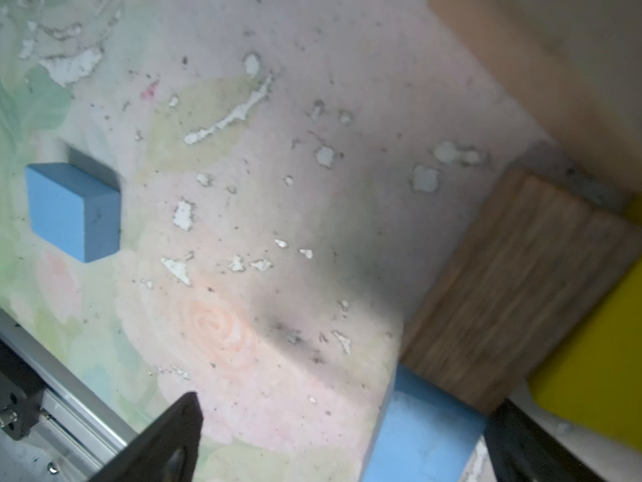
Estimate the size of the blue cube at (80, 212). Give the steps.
Actual span ≈ 3.5 cm
Edges: (29, 212), (120, 212)
Span in the image = 120 - 29 = 91 px
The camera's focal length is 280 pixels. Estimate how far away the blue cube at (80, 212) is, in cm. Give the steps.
Depth = focal length × actual span / span in the image = 280 × 3.5 / 91 = 10.8 cm
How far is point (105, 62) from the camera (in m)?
0.101
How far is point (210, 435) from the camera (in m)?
0.150
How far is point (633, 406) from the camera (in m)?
0.069
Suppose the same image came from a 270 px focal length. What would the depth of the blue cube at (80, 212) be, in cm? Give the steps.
Depth = focal length × actual span / span in the image = 270 × 3.5 / 91 = 10.4 cm
